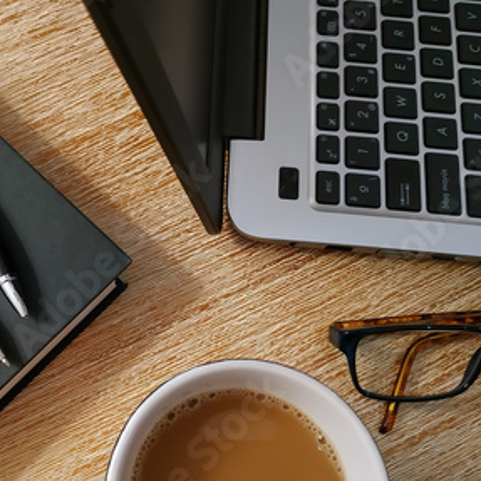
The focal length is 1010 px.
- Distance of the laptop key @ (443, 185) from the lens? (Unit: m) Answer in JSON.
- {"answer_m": 0.444}
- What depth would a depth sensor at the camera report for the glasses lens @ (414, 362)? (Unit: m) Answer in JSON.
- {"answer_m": 0.452}
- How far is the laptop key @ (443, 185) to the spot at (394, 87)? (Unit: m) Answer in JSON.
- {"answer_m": 0.050}
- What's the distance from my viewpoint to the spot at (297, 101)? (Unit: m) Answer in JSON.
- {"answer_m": 0.456}
